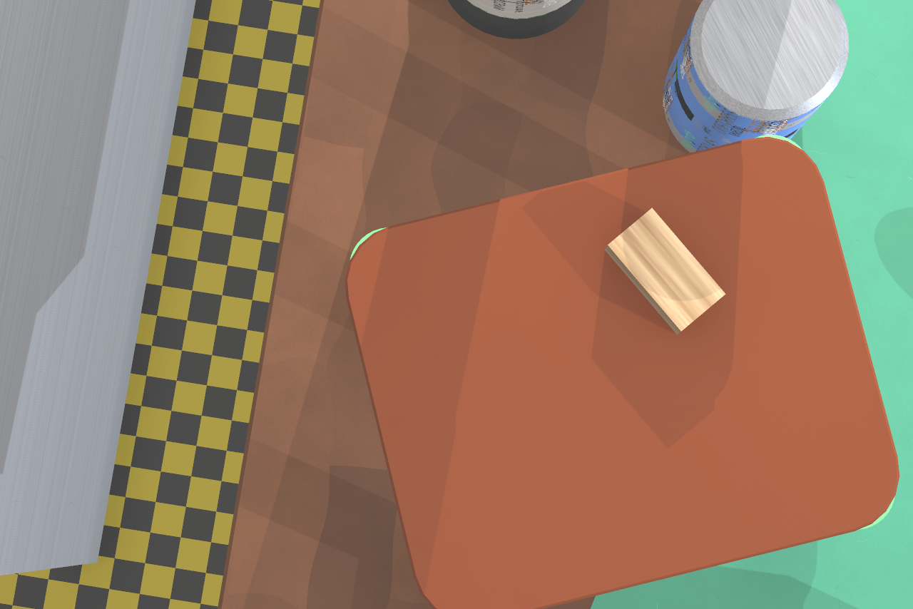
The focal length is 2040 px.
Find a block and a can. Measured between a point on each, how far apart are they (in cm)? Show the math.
Block: at (664, 271), depth ≈ 73.3 cm
Can: at (753, 69), depth ≈ 84.1 cm
Gap across the image ≈ 9.8 cm
Depth gap = 84.1 − 73.3 = 10.8 cm
Straight-line distance = √(gap across the image² + depth gap²) = √(9.8² + 10.8²) = 14.6 cm
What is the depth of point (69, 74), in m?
1.334
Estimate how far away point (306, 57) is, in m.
1.778
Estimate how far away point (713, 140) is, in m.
0.909
